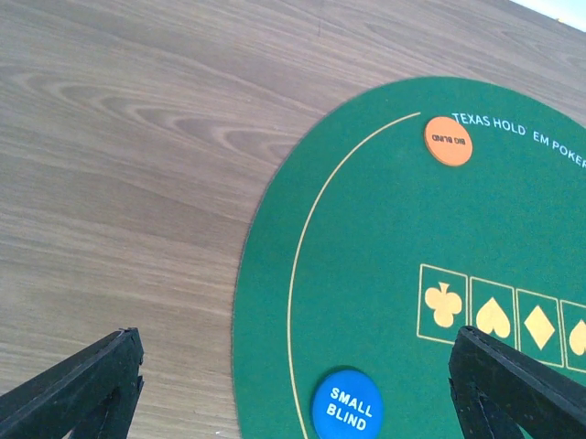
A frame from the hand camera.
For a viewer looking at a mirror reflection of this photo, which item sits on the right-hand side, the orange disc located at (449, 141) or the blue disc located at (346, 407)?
The blue disc.

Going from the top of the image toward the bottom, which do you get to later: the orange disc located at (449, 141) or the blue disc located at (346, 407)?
The blue disc.

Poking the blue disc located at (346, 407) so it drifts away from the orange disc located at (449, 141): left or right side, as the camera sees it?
Right.

